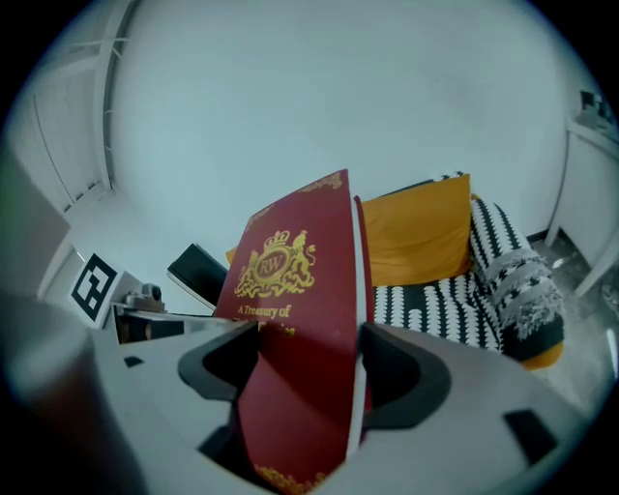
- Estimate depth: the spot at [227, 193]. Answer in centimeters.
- 76.8 cm
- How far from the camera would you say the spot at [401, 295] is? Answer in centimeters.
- 50.0 cm
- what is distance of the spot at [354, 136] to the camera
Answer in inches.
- 17.3 in
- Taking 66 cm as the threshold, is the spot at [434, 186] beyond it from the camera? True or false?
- false
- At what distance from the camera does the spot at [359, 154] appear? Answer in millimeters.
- 479 mm
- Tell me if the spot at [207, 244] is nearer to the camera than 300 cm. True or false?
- true
